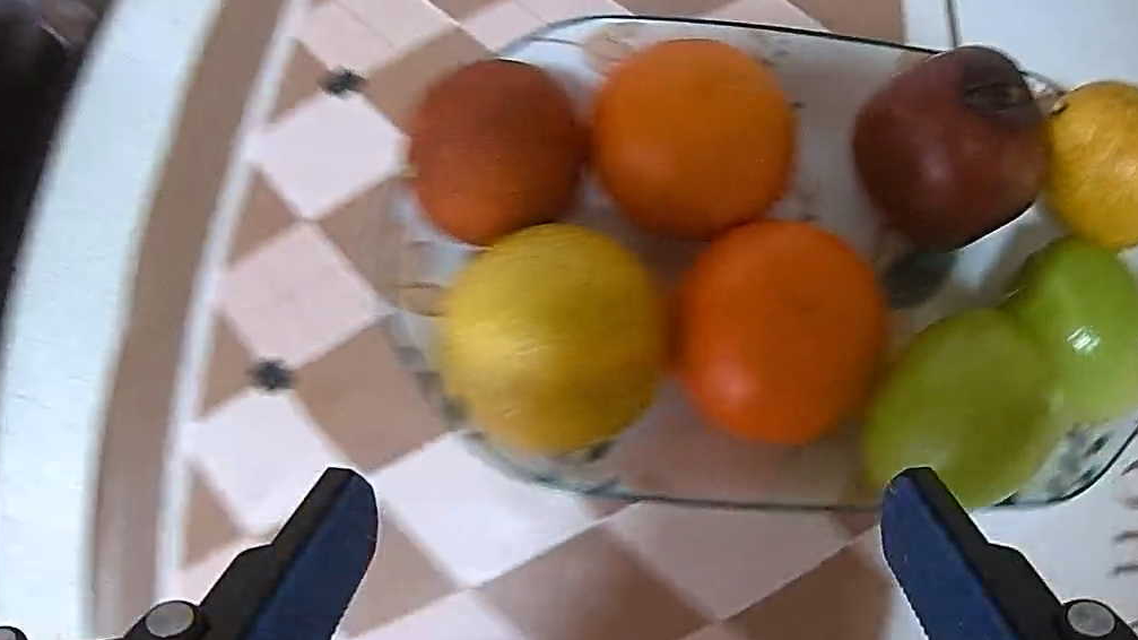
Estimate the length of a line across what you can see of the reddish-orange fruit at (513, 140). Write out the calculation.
Physical span ≈ 5.5 cm
Edge pixels: (408, 181), (586, 113)
Span in pixels = √((586 − 408)² + (181 − 113)²) = 191 px
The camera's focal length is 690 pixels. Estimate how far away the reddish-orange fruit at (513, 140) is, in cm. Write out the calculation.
Distance from the camera = focal length × physical span / span in pixels = 690 × 5.5 / 191 = 19.9 cm
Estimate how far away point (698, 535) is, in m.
0.21
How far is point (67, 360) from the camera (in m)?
0.23
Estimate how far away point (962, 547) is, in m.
0.08
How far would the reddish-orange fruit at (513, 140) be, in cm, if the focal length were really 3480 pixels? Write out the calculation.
Distance from the camera = focal length × physical span / span in pixels = 3480 × 5.5 / 191 = 100.2 cm
